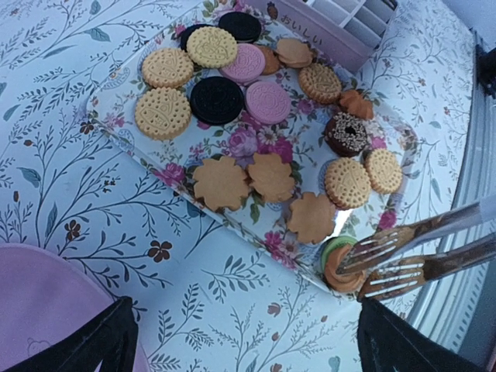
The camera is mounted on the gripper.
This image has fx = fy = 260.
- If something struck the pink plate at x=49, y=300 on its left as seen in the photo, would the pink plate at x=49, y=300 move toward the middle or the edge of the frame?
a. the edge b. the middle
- b
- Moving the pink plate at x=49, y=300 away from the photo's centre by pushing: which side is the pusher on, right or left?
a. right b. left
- a
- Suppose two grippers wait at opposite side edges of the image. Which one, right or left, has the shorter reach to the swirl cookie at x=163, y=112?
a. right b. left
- b
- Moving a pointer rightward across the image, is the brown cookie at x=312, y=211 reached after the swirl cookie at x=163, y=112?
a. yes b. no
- a
